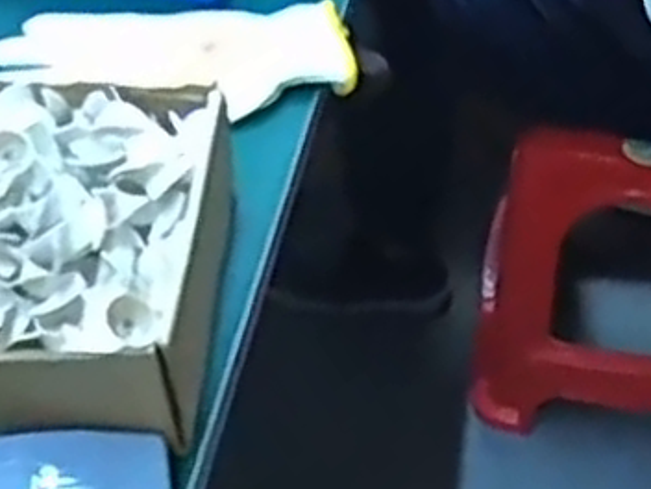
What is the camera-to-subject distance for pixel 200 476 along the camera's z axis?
53.9 cm

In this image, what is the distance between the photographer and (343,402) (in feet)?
4.53

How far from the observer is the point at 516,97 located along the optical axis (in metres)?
1.17

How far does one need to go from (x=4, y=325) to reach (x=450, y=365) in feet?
3.37

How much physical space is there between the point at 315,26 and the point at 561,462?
2.633ft

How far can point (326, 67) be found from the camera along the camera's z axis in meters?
0.73

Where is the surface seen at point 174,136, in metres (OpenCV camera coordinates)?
(-0.073, -0.054, 0.602)

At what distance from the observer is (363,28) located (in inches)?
44.69

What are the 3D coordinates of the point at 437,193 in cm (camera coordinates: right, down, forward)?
(13.8, -6.2, 140.9)

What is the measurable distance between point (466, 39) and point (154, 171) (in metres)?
0.62

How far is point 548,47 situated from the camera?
1.10m

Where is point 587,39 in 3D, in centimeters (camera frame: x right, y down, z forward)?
(24.7, -19.4, 107.1)

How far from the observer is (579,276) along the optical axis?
1597 mm

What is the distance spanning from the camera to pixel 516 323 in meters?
1.37

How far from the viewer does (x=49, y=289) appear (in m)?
0.59

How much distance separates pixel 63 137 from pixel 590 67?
0.63 m
